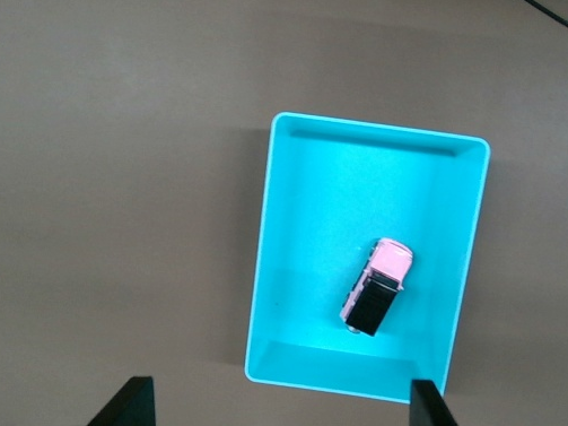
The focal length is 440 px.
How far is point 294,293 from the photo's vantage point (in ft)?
2.01

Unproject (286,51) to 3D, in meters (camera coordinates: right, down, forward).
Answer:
(0.004, -0.209, 0.575)

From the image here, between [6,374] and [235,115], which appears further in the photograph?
[6,374]

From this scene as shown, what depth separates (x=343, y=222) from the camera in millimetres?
592

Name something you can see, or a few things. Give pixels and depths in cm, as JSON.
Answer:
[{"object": "turquoise bin", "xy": [279, 240], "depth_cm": 60.0}, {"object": "pink jeep toy", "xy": [376, 298], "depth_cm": 55.0}]

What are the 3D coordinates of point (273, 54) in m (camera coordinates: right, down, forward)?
(-0.012, -0.205, 0.577)

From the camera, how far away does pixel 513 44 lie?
1.773ft

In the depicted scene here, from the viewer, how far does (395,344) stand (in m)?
0.60

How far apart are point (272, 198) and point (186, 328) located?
24.2 centimetres

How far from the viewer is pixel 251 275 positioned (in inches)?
24.21

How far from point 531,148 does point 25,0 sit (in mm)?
692

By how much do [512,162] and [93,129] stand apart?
563mm

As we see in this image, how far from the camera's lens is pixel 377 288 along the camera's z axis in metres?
0.55

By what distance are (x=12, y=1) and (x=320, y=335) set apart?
1.990ft

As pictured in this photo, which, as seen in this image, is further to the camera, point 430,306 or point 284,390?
point 284,390

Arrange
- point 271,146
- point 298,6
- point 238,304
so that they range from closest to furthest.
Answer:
point 271,146 → point 298,6 → point 238,304

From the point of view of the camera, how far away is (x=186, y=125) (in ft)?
1.97

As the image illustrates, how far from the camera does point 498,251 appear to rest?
57.1 centimetres
